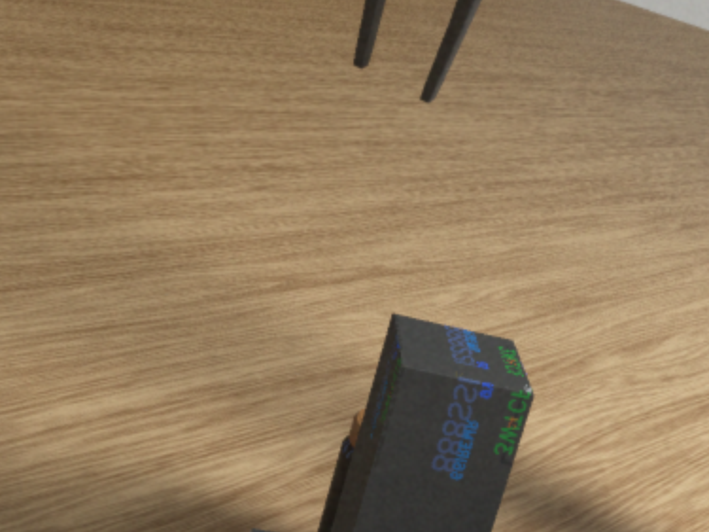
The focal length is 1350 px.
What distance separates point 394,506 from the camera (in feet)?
2.345

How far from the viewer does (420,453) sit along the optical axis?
2.314 ft

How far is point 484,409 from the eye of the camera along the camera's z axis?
0.698 m

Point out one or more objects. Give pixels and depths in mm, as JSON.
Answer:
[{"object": "box", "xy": [416, 514], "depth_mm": 717}]

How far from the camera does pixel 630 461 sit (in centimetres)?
114.7

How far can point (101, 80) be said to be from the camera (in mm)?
1940
